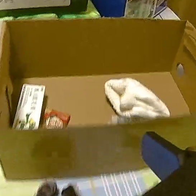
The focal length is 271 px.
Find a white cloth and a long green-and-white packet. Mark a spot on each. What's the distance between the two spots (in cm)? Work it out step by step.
White cloth: pixel (135, 98), depth ≈ 43.4 cm
Long green-and-white packet: pixel (29, 106), depth ≈ 40.9 cm
Offset across the image ≈ 17.1 cm
Depth offset = 43.4 - 40.9 = 2.5 cm
Straight-line distance = √(offset across the image² + depth offset²) = √(17.1² + 2.5²) = 17.3 cm
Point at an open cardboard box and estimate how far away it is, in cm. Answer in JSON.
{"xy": [105, 150], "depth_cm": 32.5}
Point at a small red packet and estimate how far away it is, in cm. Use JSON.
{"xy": [56, 119], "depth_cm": 43.8}
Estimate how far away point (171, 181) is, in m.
0.074
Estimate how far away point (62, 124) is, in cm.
43.2
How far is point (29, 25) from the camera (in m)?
0.446
